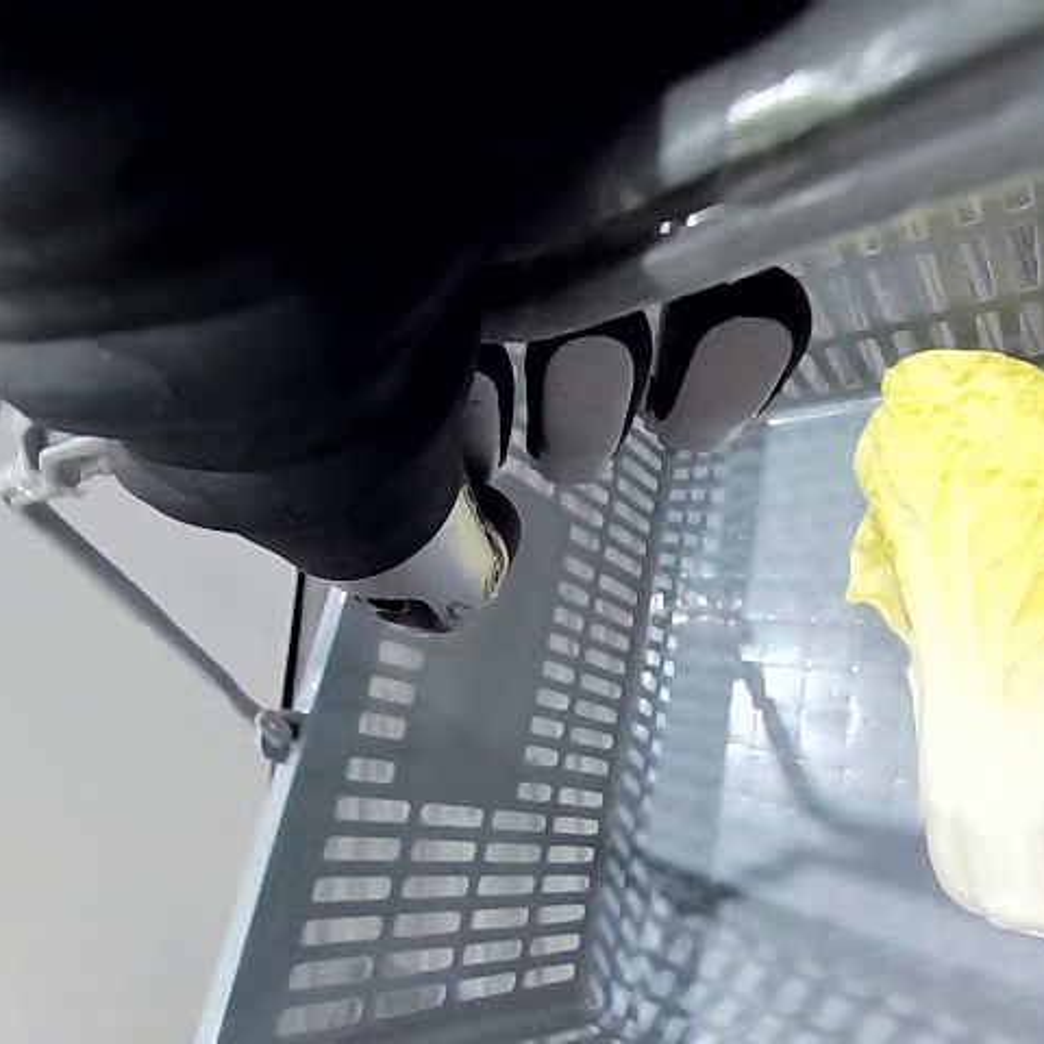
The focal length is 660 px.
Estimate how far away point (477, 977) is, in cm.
28.5
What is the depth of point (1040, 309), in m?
0.243
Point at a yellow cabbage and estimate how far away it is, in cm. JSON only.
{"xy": [1014, 542], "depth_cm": 19.0}
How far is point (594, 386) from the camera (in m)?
0.100
